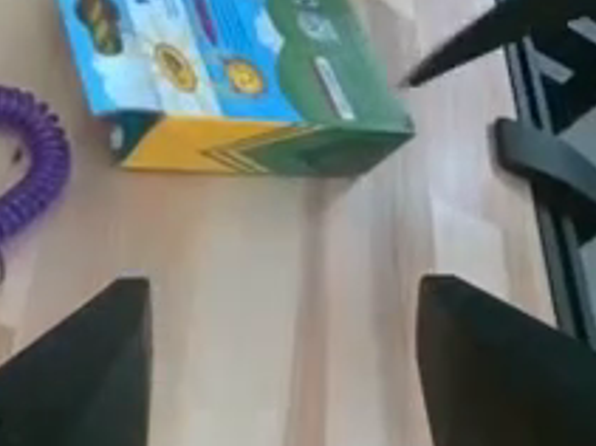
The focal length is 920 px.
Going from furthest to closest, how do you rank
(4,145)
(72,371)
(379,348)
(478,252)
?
(478,252) → (379,348) → (4,145) → (72,371)

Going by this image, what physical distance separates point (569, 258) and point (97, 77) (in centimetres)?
20.9

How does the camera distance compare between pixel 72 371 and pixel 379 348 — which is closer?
pixel 72 371

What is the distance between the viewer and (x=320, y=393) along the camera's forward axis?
0.834 ft

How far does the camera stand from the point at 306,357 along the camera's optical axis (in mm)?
258

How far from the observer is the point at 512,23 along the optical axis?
0.863 ft

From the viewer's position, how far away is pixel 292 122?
0.870 feet

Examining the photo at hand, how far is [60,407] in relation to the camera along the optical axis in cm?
7.1

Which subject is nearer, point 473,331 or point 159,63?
point 473,331

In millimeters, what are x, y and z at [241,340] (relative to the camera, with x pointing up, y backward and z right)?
(-31, -249, -16)

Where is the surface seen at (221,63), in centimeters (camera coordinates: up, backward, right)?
(4.6, -26.1, -2.2)

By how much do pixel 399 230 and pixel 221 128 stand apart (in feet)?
0.283

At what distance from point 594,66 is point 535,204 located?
0.360m

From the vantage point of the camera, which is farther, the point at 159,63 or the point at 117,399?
the point at 159,63

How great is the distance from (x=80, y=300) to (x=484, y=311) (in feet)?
0.488

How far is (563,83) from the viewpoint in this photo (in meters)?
0.705

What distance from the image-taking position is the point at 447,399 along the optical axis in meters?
0.099

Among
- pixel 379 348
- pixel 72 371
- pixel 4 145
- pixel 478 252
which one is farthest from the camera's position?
pixel 478 252

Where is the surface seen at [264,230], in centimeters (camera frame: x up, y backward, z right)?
(-0.2, -27.6, -1.1)

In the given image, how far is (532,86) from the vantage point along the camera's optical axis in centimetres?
42.7

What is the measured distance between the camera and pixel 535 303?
334mm

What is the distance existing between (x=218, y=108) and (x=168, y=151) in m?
0.019

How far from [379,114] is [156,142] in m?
0.077
